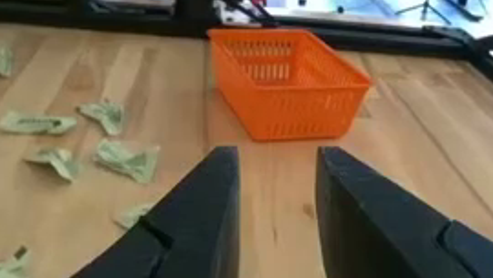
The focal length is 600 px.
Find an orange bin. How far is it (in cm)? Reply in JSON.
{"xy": [271, 97], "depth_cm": 48.5}
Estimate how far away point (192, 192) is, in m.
0.086
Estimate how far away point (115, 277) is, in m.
0.062
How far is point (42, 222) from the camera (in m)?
0.379
